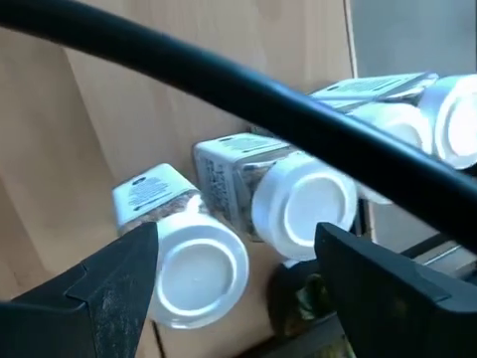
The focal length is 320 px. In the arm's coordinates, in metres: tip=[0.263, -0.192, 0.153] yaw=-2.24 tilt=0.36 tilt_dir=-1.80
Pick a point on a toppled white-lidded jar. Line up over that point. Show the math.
Toppled white-lidded jar: at (203, 257)
Spot straight below the gripper: (206, 209)
Gap right in the image: about -0.004 m
Gap up in the image: about -0.017 m
Image right, in the arm's axes = (cos(yaw), sin(yaw)) = (cos(-2.24), sin(-2.24)) = (-0.620, -0.784)
Image up, in the arm's axes = (-sin(yaw), cos(yaw)) = (0.784, -0.620)
Move = gap right * image right + gap up * image up = -0.004 * (-0.620, -0.784) + (-0.017) * (0.784, -0.620) = (-0.011, 0.014) m
New position = tip + move = (0.263, -0.192) + (-0.011, 0.014) = (0.252, -0.178) m
Length of the move = sqrt((-0.011)^2 + 0.014^2) = 0.018 m
Lined up to begin with (within 0.02 m)? 0.018 < 0.02, so yes
